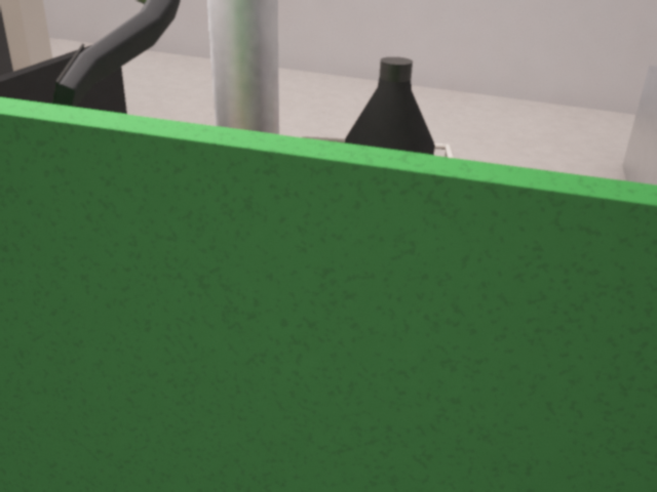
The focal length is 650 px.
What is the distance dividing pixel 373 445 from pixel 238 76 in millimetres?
532

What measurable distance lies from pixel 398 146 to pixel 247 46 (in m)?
0.24

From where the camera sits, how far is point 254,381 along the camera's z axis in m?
0.32

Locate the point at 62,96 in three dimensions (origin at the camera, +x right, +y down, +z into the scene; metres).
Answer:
(-0.138, -0.077, 0.339)

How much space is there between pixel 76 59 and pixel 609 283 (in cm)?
28.4

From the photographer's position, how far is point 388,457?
12.67 inches

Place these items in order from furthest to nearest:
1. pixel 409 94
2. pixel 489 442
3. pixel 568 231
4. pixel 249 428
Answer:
pixel 409 94 → pixel 249 428 → pixel 489 442 → pixel 568 231

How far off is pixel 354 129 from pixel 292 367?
35.6cm

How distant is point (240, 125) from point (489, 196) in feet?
1.88

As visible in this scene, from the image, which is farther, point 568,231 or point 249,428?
point 249,428

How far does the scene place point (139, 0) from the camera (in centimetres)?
43.5

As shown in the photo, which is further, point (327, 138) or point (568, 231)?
point (327, 138)

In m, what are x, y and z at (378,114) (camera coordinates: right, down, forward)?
(0.046, -0.122, 0.602)

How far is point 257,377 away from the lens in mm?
322

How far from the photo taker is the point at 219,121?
79.2 cm

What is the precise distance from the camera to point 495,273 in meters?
0.26

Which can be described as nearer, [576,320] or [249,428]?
[576,320]

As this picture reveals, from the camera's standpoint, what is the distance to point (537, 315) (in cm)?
26.2

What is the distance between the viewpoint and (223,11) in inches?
28.15

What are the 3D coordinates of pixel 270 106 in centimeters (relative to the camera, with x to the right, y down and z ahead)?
(-6.9, -16.7, 78.1)

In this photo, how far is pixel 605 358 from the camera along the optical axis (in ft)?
0.86

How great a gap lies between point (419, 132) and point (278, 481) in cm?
36.2

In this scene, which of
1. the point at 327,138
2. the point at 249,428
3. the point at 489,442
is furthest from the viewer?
the point at 327,138
